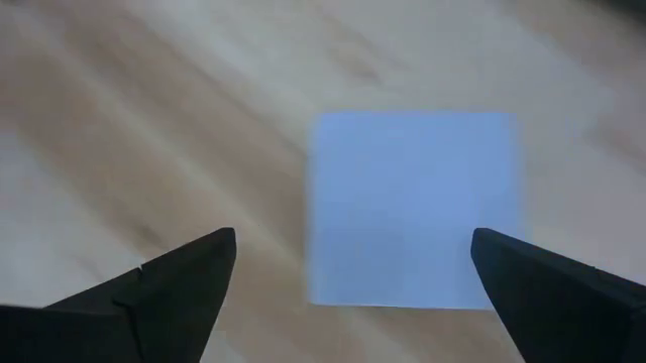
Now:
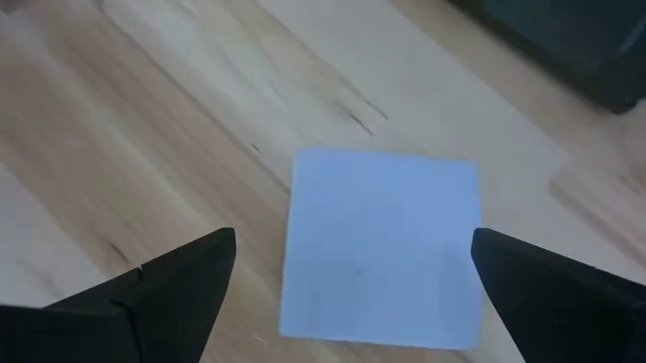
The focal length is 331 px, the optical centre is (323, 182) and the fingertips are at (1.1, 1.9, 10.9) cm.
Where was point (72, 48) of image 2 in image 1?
[77, 35]
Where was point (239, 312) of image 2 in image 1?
[270, 283]
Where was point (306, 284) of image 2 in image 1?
[332, 253]
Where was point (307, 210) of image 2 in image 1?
[326, 177]
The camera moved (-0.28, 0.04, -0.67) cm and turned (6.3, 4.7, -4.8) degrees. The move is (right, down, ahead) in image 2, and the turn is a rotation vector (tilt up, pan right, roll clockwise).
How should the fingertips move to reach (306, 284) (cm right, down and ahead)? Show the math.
In image 1: (332, 253)
Lens distortion: small
With the camera's turn undone = (332, 253) rotated by (-6.3, -4.7, 4.8) degrees = (297, 292)
Parallax in x = 297 - 306 = -9 px, too small to triangulate
Depth by eye: about 13.0 cm
Right of the camera = (x - centre x) * depth / focal length = (306 - 323) * 13.0 / 331 = -0.7 cm
Down from the camera = (y - centre y) * depth / focal length = (284 - 182) * 13.0 / 331 = 4.0 cm
From the fingertips = (right, down, depth) - fingertips = (-0.7, 4.0, 13.0) - (1.1, 1.9, 10.9) = (-1.8, 2.1, 2.1) cm
Between the fingers? no
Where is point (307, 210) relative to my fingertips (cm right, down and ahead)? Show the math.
In image 1: (326, 177)
Lens distortion: small
With the camera's turn undone = (326, 177) rotated by (-6.3, -4.7, 4.8) degrees = (298, 213)
Parallax in x = 298 - 307 = -9 px, too small to triangulate
Depth by eye: about 13.6 cm
Right of the camera = (x - centre x) * depth / focal length = (307 - 323) * 13.6 / 331 = -0.7 cm
Down from the camera = (y - centre y) * depth / focal length = (210 - 182) * 13.6 / 331 = 1.2 cm
From the fingertips = (right, down, depth) - fingertips = (-0.7, 1.2, 13.6) - (1.1, 1.9, 10.9) = (-1.8, -0.7, 2.7) cm
Between the fingers? no
